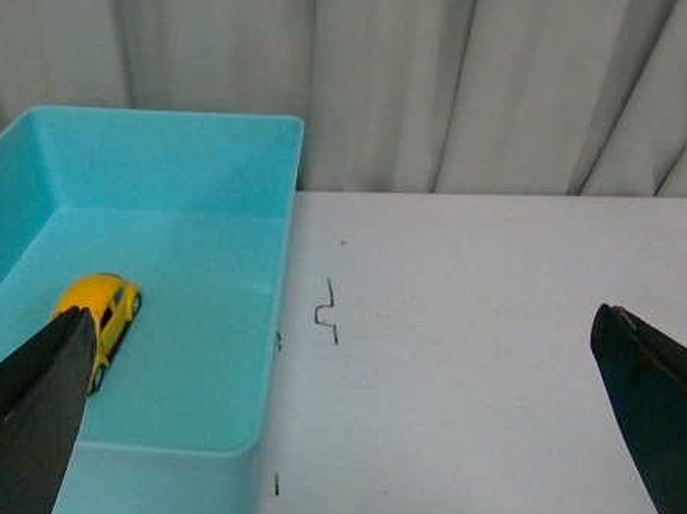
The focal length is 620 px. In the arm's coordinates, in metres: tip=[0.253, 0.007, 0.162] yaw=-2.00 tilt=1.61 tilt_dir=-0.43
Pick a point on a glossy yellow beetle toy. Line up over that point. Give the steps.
Glossy yellow beetle toy: at (114, 299)
Spot straight below the gripper: below the picture
Error right in the picture ≈ -0.114 m
Error up in the picture ≈ 0.254 m
Picture right, in the arm's axes = (cos(yaw), sin(yaw)) = (cos(-2.00), sin(-2.00)) = (-0.416, -0.909)
Picture up, in the arm's axes = (-sin(yaw), cos(yaw)) = (0.909, -0.416)
Move = error right × picture right + error up × picture up = -0.114 × (-0.416, -0.909) + 0.254 × (0.909, -0.416) = (0.278, -0.002) m
Goal = tip + move = (0.253, 0.007) + (0.278, -0.002) = (0.531, 0.005) m
Distance to move = √(0.278² + (-0.002)²) = 0.278 m
Lined up before the move (within 0.02 m)? 0.278 ≥ 0.02, so no
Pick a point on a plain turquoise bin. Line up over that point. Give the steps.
Plain turquoise bin: at (162, 424)
Spot straight below the gripper: below the picture
Error right in the picture ≈ -0.073 m
Error up in the picture ≈ 0.183 m
Picture right, in the arm's axes = (cos(yaw), sin(yaw)) = (cos(-2.00), sin(-2.00)) = (-0.416, -0.909)
Picture up, in the arm's axes = (-sin(yaw), cos(yaw)) = (0.909, -0.416)
Move = error right × picture right + error up × picture up = -0.073 × (-0.416, -0.909) + 0.183 × (0.909, -0.416) = (0.197, -0.010) m
Goal = tip + move = (0.253, 0.007) + (0.197, -0.010) = (0.450, -0.003) m
Distance to move = √(0.197² + (-0.010)²) = 0.197 m
Lined up before the move (within 0.02 m)? 0.197 ≥ 0.02, so no
